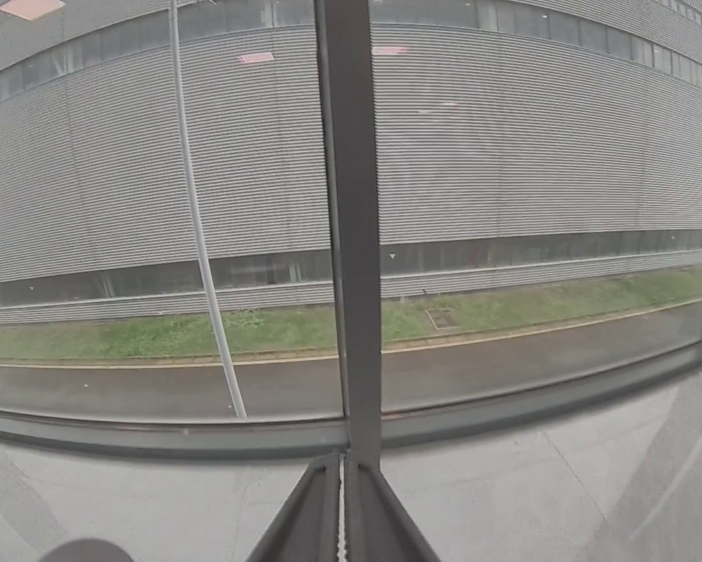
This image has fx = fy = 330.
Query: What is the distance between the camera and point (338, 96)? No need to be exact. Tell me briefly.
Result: 437 mm, roughly.
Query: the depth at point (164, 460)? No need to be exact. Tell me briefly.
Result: 782 mm or so.
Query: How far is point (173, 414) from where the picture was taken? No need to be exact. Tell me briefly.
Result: 827 mm or so.
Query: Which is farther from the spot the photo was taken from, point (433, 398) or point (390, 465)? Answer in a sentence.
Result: I think point (433, 398).
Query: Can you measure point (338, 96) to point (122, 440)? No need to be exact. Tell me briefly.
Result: ~993 mm
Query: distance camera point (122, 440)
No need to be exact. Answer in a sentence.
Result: I'd say 750 mm.
